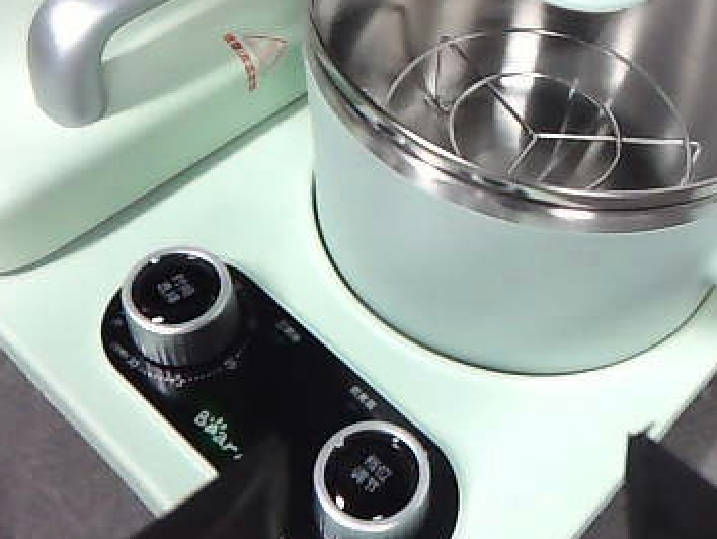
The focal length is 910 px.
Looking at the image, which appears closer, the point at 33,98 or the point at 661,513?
the point at 661,513

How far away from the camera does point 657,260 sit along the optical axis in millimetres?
245

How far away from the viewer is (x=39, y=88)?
0.993 feet

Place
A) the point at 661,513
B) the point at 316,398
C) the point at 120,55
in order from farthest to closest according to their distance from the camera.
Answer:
the point at 120,55
the point at 316,398
the point at 661,513

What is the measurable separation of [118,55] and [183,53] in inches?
0.87

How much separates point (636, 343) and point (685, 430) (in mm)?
76

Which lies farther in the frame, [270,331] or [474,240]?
[270,331]

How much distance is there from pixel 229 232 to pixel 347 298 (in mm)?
50

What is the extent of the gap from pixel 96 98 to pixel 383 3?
99mm

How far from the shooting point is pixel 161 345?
11.30 inches

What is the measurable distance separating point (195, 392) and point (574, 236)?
13.0cm

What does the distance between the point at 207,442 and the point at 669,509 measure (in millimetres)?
202

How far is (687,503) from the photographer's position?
0.097 meters

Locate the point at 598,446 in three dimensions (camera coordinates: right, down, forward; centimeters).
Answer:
(7.5, 5.6, 28.2)

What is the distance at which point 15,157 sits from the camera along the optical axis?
30.2cm

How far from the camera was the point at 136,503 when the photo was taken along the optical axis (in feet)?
1.084

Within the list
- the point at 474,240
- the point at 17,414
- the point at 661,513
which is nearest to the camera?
the point at 661,513

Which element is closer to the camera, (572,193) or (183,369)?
(572,193)

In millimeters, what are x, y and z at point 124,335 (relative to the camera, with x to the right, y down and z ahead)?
(-74, 21, 301)

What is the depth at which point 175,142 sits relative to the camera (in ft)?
1.070

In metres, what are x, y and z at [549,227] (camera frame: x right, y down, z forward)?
(0.049, -0.011, 0.231)

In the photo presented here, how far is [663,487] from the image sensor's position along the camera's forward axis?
10.1cm

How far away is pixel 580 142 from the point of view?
1.050 ft
